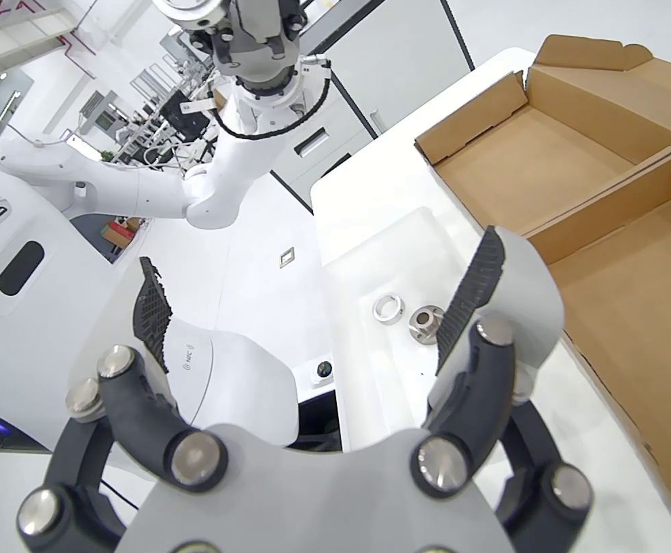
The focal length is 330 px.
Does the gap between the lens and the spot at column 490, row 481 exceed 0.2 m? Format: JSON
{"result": true}
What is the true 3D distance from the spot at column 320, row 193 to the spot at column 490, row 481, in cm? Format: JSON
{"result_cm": 73.3}
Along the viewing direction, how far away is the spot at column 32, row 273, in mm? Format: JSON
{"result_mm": 317}
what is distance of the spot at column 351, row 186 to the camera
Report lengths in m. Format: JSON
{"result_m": 0.797}
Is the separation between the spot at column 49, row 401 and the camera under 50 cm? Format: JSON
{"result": true}
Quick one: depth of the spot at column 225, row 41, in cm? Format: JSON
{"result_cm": 21.1}
